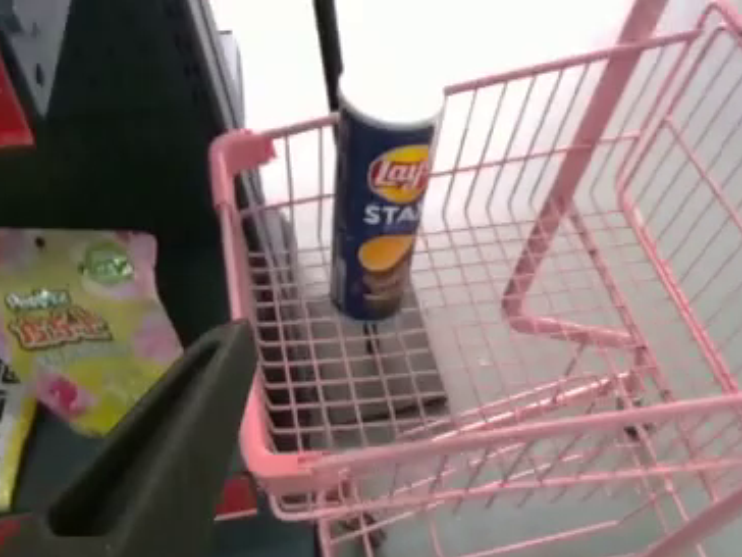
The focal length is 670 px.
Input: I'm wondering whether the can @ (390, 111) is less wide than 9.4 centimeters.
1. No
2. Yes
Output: 2
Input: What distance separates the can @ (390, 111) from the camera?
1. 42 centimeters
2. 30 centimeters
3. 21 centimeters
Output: 1
